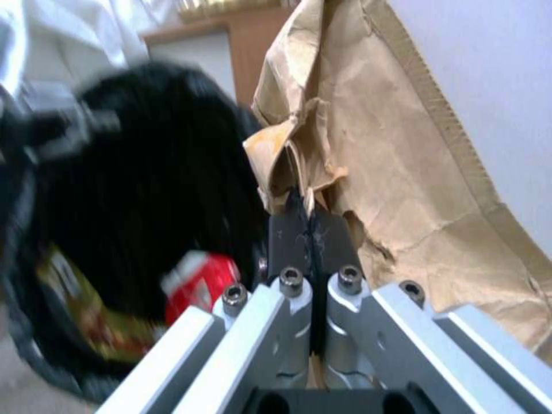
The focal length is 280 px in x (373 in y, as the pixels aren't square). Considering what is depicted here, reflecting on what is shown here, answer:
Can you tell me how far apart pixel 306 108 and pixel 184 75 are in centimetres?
23.5

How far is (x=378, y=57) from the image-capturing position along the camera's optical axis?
0.158 m

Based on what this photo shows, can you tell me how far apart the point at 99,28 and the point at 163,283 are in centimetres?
43.7

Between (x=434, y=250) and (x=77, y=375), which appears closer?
(x=434, y=250)

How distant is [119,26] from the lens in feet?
2.068

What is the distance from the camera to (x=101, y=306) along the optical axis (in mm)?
333

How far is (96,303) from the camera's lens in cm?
32.9

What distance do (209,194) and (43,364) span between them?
24.3cm

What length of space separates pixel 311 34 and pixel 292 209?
8.1 cm

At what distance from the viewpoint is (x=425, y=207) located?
152 millimetres

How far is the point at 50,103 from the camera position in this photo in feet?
0.900

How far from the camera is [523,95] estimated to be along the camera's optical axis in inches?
18.41

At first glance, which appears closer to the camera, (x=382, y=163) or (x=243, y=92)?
(x=382, y=163)

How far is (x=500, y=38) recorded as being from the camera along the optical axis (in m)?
0.468

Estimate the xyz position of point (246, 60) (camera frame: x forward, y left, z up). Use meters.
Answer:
(0.438, 0.048, 0.173)

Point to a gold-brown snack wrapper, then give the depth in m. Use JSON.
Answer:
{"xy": [85, 314], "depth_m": 0.309}

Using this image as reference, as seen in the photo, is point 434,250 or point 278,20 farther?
point 278,20

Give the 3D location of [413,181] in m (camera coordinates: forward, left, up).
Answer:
(0.155, -0.076, 0.011)
